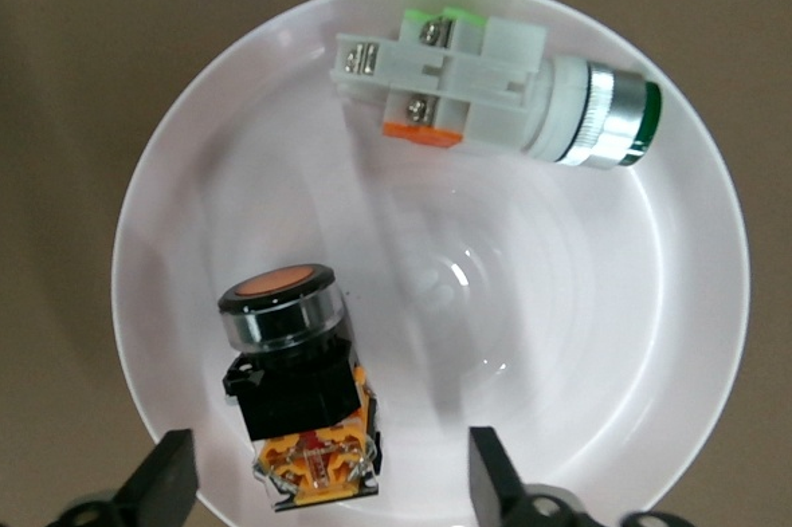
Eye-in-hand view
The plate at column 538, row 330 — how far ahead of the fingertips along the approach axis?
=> Still 0.7 cm.
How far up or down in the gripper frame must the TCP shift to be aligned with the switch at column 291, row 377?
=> 2.7 cm up in the tool frame.
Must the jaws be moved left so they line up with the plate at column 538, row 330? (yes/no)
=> No
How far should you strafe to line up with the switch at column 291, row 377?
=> That's 1.0 cm left.
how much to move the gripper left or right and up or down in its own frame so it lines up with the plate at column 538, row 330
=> The gripper should go 6.7 cm right and 3.4 cm up.
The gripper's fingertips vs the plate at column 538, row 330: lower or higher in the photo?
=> In the photo, the gripper's fingertips appear lower than the plate at column 538, row 330.
